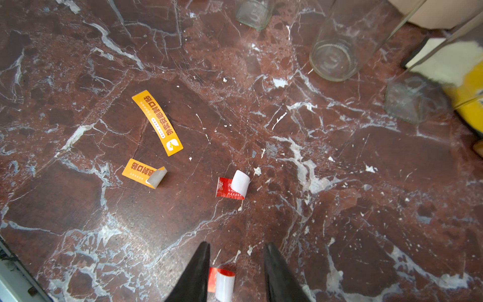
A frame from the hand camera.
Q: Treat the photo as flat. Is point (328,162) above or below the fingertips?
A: Above.
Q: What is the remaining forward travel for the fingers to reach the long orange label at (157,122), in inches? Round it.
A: 6
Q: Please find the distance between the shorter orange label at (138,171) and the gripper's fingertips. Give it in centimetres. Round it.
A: 16
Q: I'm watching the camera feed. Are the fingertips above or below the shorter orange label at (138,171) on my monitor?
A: Below.
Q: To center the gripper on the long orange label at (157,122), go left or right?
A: left
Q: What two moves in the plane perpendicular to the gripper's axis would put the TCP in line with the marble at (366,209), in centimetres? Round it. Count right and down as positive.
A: (+15, +6)
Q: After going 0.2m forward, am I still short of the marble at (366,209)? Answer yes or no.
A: No.
